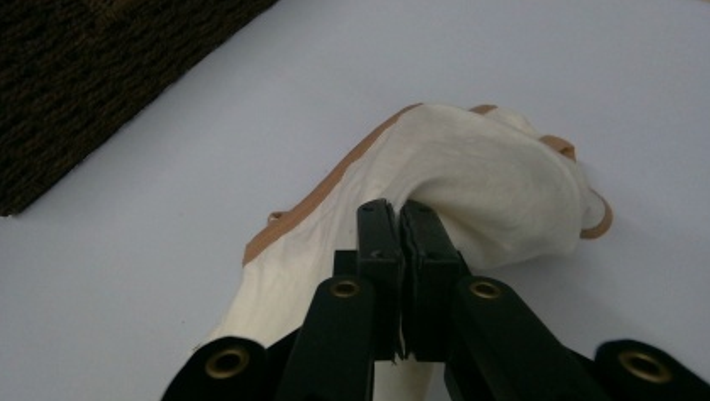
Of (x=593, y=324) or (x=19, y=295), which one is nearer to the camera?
(x=593, y=324)

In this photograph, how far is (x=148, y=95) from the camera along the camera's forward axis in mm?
296

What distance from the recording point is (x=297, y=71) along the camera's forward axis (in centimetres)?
28.8

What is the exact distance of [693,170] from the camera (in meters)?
0.197

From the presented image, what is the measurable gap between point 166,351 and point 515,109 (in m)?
0.258

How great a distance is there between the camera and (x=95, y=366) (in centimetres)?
21.7

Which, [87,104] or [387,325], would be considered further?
[87,104]

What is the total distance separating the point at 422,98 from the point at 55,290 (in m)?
0.280

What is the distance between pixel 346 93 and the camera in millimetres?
269

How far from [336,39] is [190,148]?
0.467 ft

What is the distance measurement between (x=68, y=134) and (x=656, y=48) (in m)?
0.408

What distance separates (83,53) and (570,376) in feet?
1.035

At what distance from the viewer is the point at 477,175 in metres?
0.121

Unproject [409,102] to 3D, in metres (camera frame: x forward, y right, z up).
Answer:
(0.254, 0.037, 0.068)

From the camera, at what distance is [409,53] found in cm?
27.4

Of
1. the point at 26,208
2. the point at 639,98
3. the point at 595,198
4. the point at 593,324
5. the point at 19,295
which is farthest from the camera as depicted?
the point at 26,208

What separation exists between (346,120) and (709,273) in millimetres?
214

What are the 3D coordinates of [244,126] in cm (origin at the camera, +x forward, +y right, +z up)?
(27.5, -8.2, 5.6)

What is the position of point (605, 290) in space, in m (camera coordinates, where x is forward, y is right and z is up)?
(0.181, 0.124, -0.044)

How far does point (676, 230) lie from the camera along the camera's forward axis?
18.6 cm

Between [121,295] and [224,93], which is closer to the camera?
[121,295]

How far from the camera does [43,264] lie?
257 mm

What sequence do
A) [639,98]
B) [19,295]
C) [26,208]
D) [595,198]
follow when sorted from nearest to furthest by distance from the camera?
[595,198] → [639,98] → [19,295] → [26,208]
